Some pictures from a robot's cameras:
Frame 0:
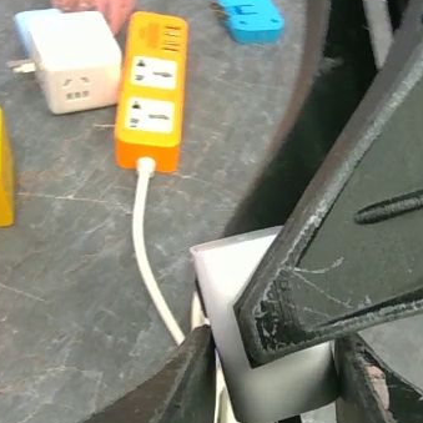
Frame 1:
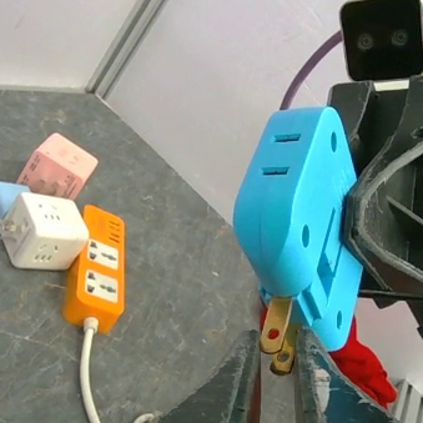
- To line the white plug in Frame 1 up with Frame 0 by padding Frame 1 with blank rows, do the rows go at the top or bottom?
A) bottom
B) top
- A) bottom
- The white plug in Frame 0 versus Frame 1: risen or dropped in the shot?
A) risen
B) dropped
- A) risen
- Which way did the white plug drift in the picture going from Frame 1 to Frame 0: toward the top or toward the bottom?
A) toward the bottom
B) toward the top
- B) toward the top
